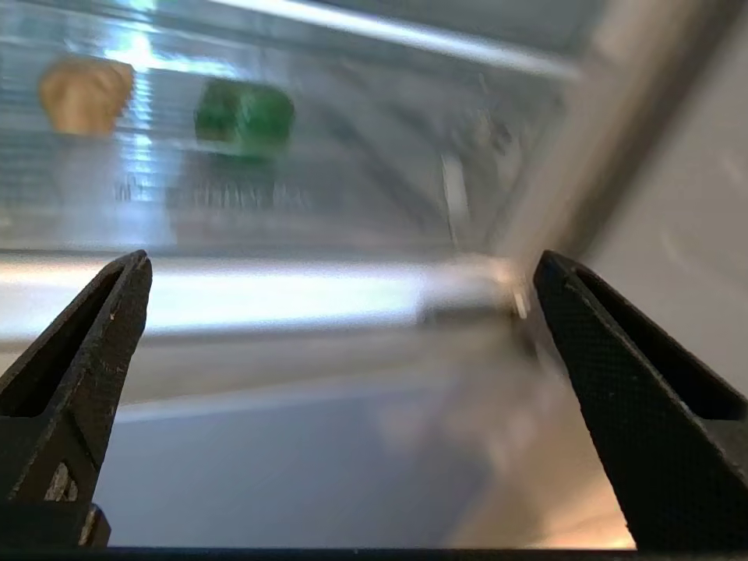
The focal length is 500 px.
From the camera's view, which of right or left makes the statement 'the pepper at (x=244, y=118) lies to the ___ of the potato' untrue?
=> left
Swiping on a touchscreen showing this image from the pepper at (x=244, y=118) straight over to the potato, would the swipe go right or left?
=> left
